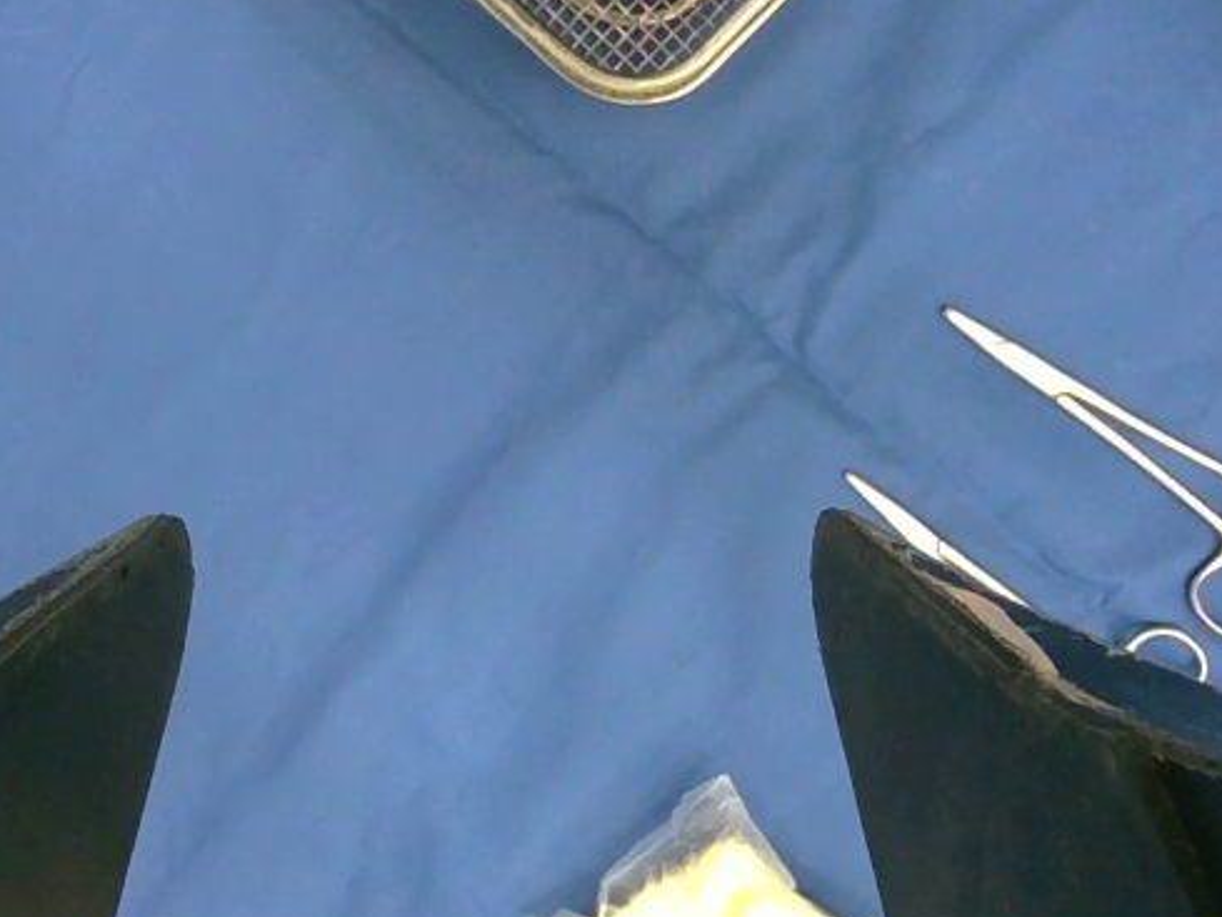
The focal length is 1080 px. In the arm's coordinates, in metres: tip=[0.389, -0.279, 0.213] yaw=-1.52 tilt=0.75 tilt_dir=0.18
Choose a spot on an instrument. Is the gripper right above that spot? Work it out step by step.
Instrument: pixel (1078, 398)
Spot straight below the gripper: (571, 371)
Offset right in the image ≈ 0.154 m
Offset up in the image ≈ -0.008 m
Image right, in the arm's axes = (cos(yaw), sin(yaw)) = (cos(-1.52), sin(-1.52)) = (0.051, -0.999)
Image up, in the arm's axes = (-sin(yaw), cos(yaw)) = (0.999, 0.051)
Move = offset right × image right + offset up × image up = 0.154 × (0.051, -0.999) + (-0.008) × (0.999, 0.051) = (0.000, -0.154) m
Goal = tip + move = (0.389, -0.279) + (0.000, -0.154) = (0.389, -0.433) m
Distance to move = √(0.000² + (-0.154)²) = 0.154 m
Lined up (within 0.02 m)? 0.154 ≥ 0.02, so no
